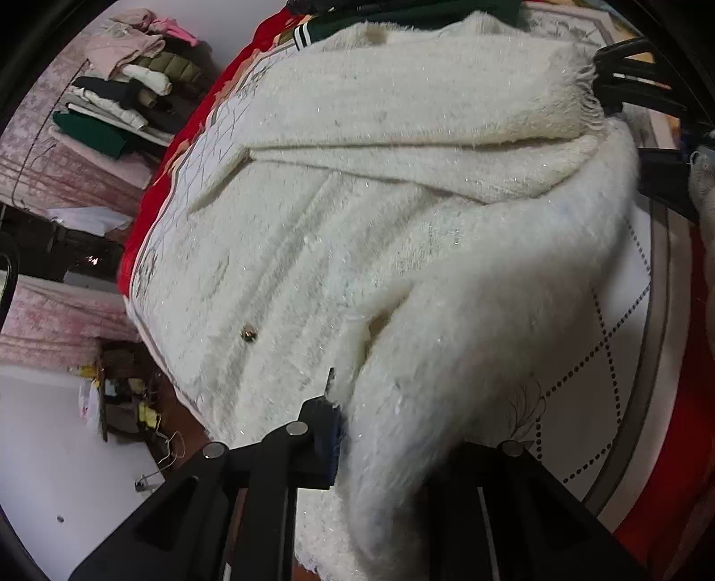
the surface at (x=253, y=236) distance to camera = 24.5 centimeters
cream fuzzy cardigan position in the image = (x=358, y=233)
